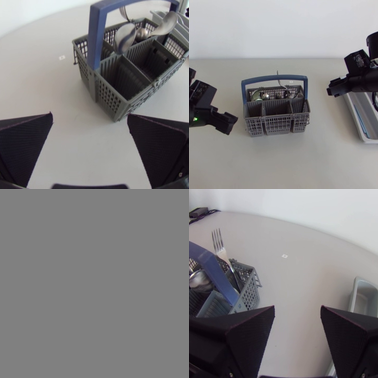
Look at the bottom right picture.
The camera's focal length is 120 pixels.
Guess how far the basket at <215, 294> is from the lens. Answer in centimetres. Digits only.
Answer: 19.1
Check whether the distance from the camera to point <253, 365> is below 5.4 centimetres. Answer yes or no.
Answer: no
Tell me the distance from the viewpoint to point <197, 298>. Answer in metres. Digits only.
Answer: 0.249
